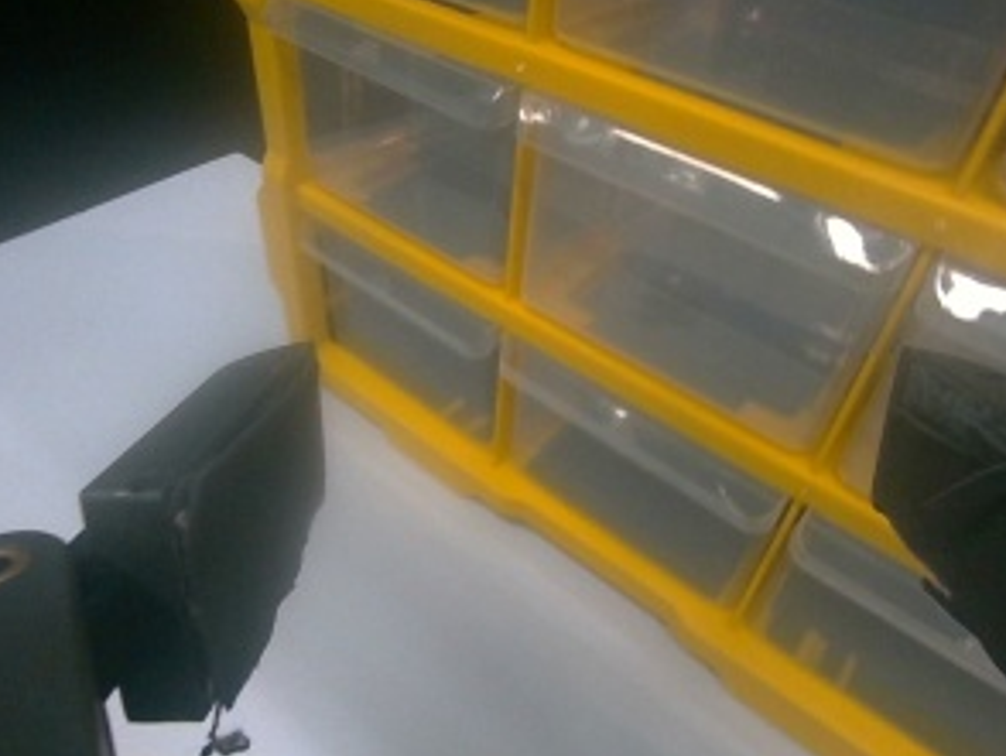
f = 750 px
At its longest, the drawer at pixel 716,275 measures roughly 4.4 in.
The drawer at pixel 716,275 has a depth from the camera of 8.6 in.
